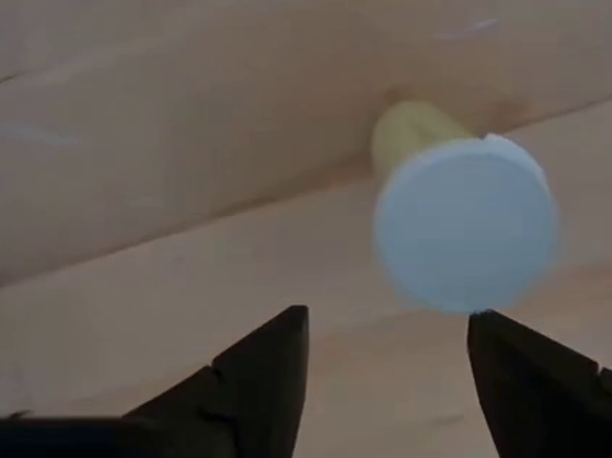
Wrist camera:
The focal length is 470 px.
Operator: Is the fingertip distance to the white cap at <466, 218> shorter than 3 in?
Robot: yes
